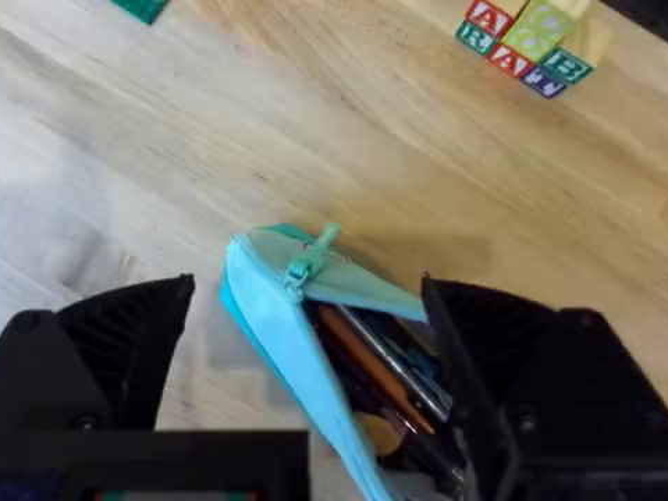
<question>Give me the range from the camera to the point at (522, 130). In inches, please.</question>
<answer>15.7 in</answer>
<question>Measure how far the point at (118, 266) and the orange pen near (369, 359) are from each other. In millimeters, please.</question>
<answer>194 mm</answer>
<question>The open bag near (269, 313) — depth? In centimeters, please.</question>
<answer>31.1 cm</answer>
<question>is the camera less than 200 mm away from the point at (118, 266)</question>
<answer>no</answer>
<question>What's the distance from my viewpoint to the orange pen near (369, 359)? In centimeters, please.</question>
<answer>33.8 cm</answer>
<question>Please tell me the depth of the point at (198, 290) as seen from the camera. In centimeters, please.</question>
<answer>37.2 cm</answer>
